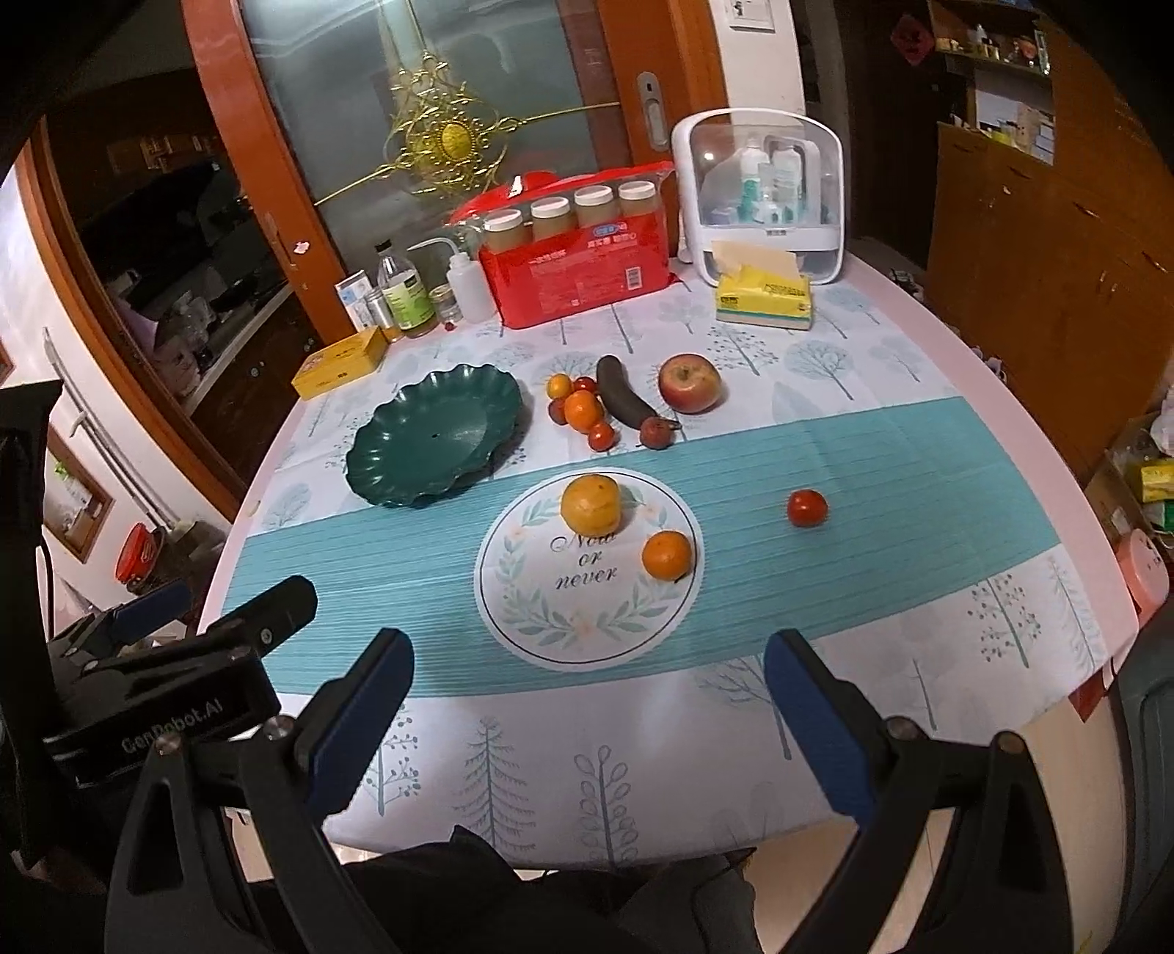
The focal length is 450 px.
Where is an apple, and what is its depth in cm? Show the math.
Location: (688, 382)
Edge pixels: (676, 355), (704, 412)
Span in the image = √((704 − 676)² + (412 − 355)²) = 64 px
Real span ≈ 6.8 cm
Distance from the camera = focal length × real span / span in the image = 450 × 6.8 / 64 = 47.8 cm
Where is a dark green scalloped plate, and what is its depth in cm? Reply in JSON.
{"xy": [382, 470], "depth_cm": 52.2}
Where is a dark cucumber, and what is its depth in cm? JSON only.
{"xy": [624, 401], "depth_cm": 47.2}
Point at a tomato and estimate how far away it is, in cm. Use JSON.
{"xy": [808, 507], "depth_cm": 35.0}
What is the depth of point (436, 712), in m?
0.33
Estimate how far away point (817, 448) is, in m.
0.41
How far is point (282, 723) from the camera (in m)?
0.07
